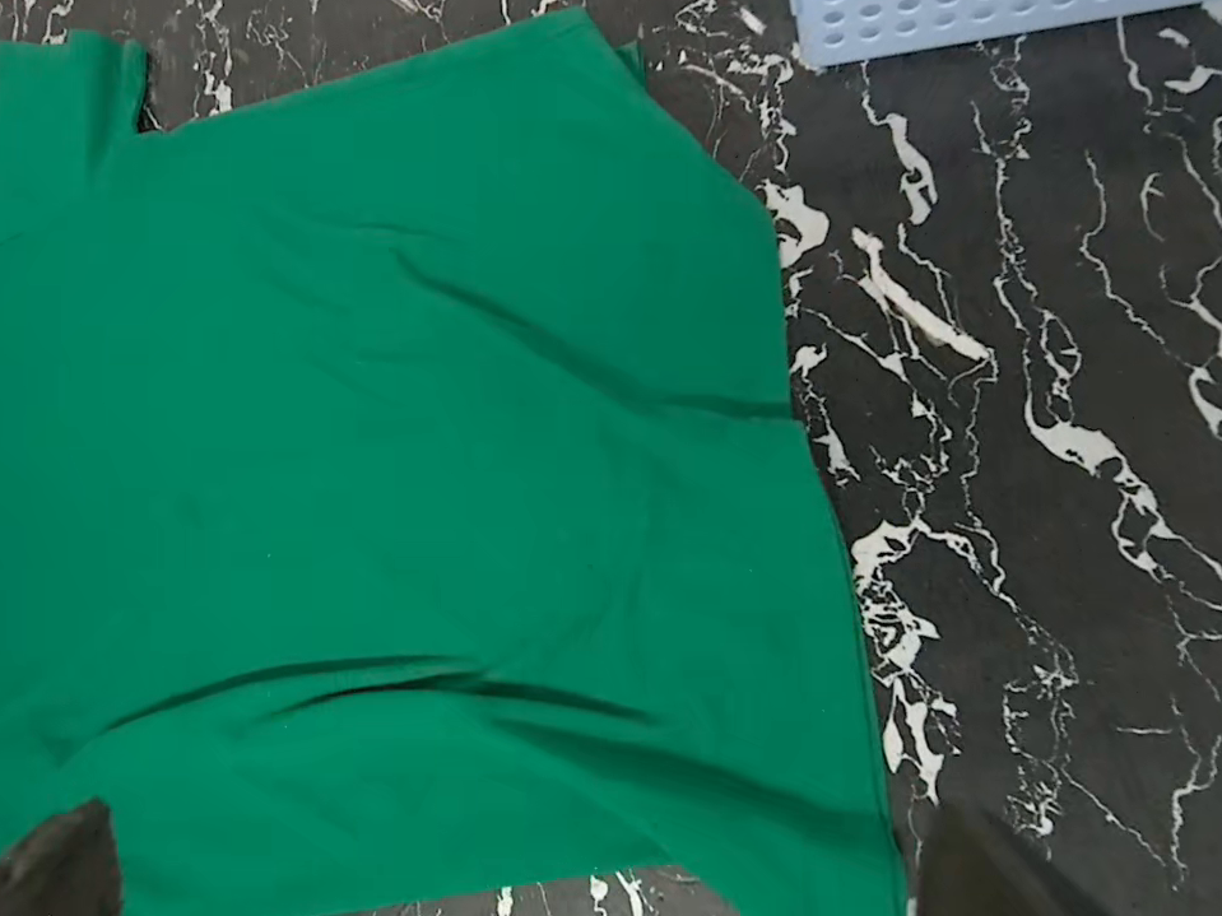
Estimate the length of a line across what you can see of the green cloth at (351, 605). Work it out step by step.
Actual size ≈ 40.1 cm
Edge pixels: (347, 912), (359, 77)
Size in pixels = √((359 − 347)² + (912 − 77)²) = 835 px
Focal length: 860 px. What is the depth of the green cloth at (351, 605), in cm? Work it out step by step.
Depth = focal length × actual size / size in pixels = 860 × 40.1 / 835 = 41.3 cm
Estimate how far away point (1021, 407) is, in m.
0.337
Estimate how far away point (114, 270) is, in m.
0.534
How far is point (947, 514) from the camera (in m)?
0.335
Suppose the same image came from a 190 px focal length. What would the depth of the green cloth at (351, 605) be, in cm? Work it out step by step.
Depth = focal length × actual size / size in pixels = 190 × 40.1 / 835 = 9.1 cm
